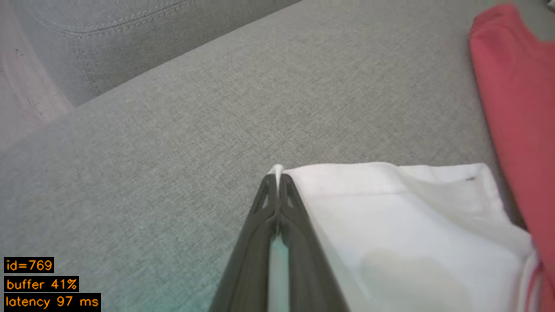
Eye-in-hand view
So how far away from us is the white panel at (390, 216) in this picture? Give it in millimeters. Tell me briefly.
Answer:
Estimated at 101 mm.
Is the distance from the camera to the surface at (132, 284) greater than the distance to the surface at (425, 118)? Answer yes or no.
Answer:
No
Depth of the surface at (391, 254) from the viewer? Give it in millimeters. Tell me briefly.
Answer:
94 mm.
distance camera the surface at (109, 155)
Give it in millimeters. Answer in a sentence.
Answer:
The camera is 115 mm from the surface at (109, 155).
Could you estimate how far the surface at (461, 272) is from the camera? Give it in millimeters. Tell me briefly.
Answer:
Depth: 90 mm.
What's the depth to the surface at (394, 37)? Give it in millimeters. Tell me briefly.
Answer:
About 171 mm from the camera.
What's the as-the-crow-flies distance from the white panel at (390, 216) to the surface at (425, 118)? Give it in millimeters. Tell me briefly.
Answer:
approx 80 mm
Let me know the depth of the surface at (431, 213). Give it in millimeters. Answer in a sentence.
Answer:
The depth is 101 mm.
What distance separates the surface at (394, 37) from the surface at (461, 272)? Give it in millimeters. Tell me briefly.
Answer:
Looks like 174 mm.
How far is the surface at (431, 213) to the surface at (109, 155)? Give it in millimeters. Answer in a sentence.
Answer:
They're about 172 mm apart.
